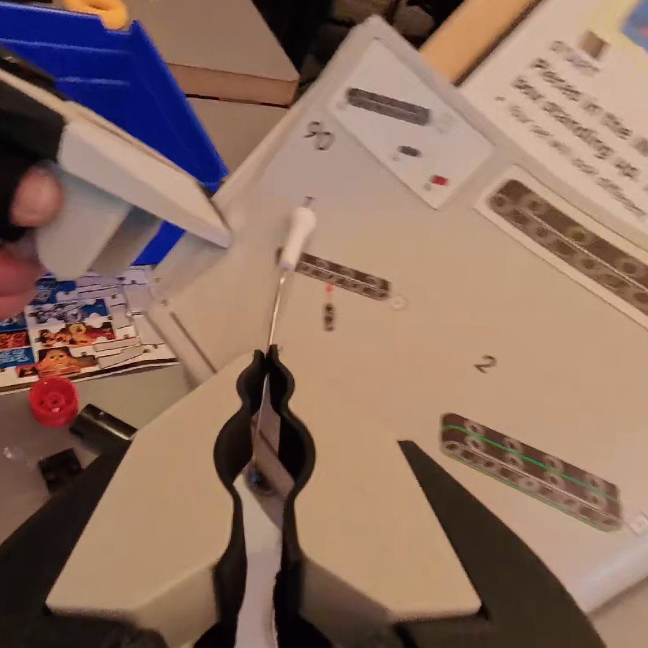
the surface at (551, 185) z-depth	6.2 in
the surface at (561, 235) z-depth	5.8 in
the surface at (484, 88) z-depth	7.0 in
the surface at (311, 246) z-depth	6.7 in
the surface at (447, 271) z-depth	6.0 in
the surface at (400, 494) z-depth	3.2 in
